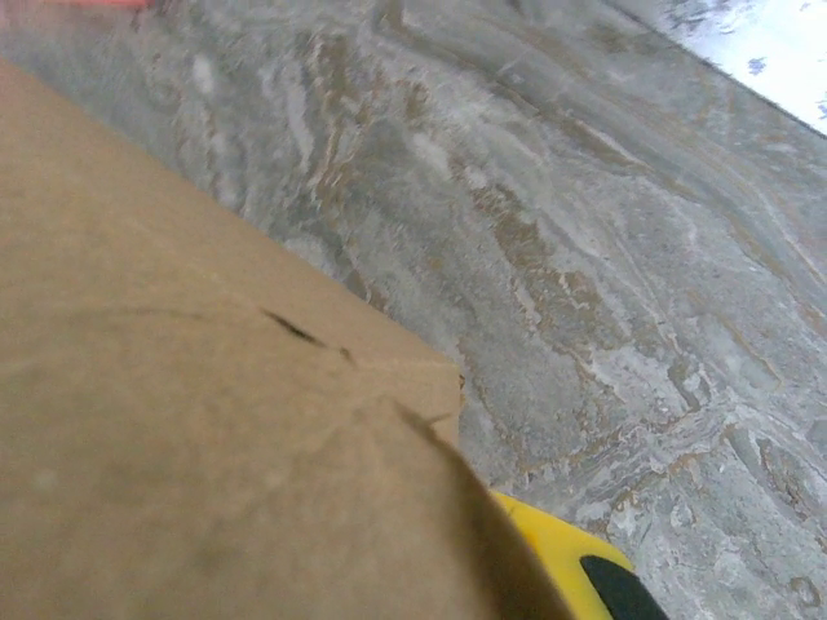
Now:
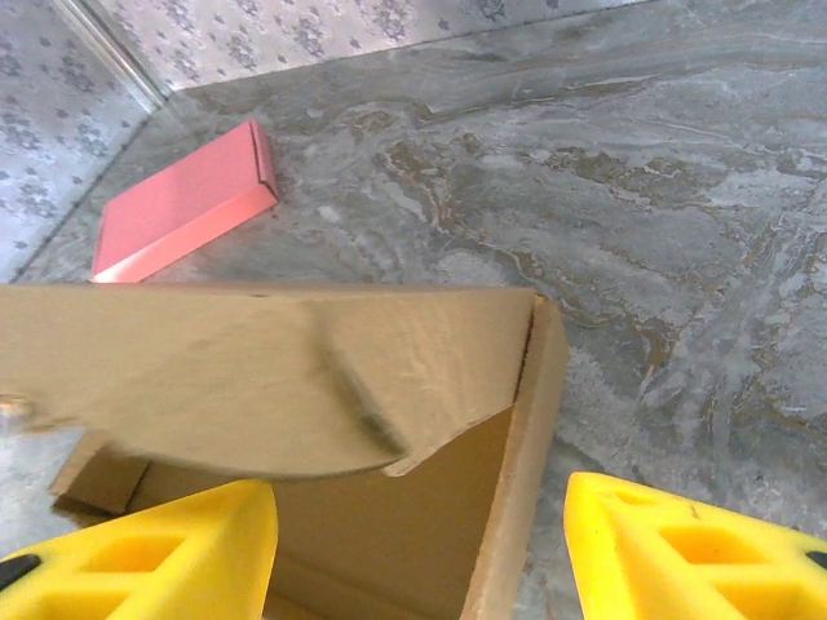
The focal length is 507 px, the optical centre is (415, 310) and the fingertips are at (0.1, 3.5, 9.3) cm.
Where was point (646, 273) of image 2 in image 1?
[480, 407]
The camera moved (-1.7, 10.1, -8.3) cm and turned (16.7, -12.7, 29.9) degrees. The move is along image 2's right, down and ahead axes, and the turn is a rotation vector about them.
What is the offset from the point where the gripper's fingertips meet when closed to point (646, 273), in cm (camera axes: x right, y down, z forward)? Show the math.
Match in image 1: (480, 407)
Lens distortion: small
With the camera's turn undone = (480, 407) rotated by (-16.7, 12.7, -29.9) degrees = (697, 493)
Disparity in y = 493 − 273 = 220 px
Pixels from centre = 493 − 310 = 183 px
Depth = (focal length × move down − pixels from centre × move ahead) ÷ disparity = (507 × 10.1 − 183 × (-8.3)) ÷ 220 = (5120.7 − (-1518.9)) ÷ 220 = 6639.6 ÷ 220 = 30.2 cm
Right of the camera ≈ 13.9 cm
Down from the camera ≈ -2.3 cm
Offset = (right, down, depth) − fingertips = (13.9, -2.3, 30.2) − (0.1, 3.5, 9.3) = (13.8, -5.8, 20.9) cm
Would closing now pinch that exact spot? no
